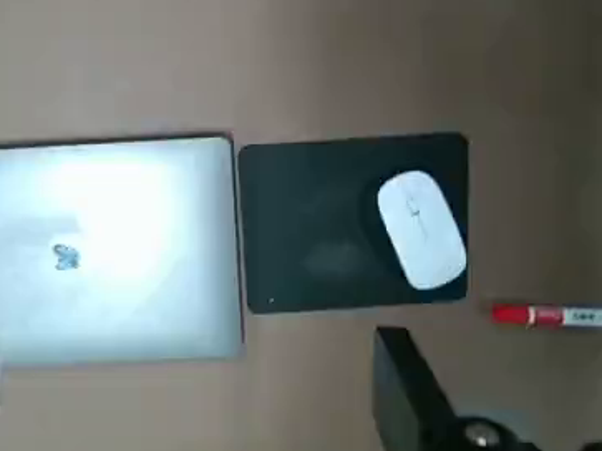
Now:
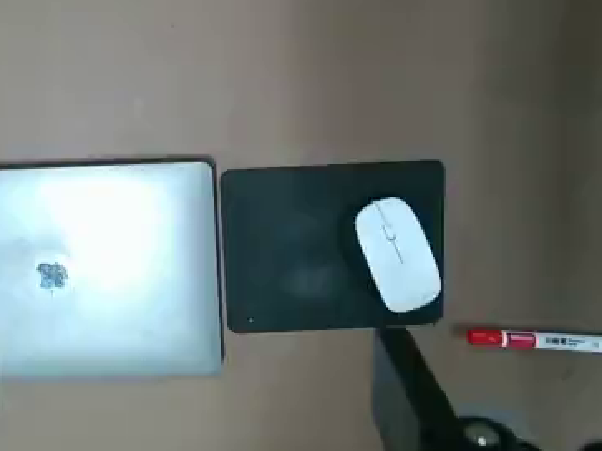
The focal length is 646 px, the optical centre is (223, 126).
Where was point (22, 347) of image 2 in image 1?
[34, 333]
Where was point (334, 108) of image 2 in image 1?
[354, 80]
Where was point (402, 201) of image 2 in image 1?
[426, 174]
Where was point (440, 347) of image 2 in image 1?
[464, 326]
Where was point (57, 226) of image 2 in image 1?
[71, 206]
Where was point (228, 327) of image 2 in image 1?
[248, 308]
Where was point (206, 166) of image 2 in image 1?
[224, 142]
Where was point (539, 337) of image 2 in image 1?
[567, 313]
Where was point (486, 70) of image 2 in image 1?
[509, 39]
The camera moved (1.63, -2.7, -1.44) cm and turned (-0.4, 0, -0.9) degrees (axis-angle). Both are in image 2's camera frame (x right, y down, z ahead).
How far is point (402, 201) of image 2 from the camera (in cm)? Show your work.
Match in image 1: (426, 174)
Lens distortion: small
With the camera's turn undone = (426, 174) rotated by (0.4, 0, 0.9) degrees = (425, 173)
Shift in y = 173 - 201 = -28 px
Pixels from centre = 173 - 126 = 47 px
Depth = (focal length * move down - pixels from centre * move ahead) / shift = (646 * (-2.7) - 47 * (-1.44)) / (-28) = (-1744.2 - (-67.68)) / (-28) = -1676.52 / (-28) = 59.9 cm
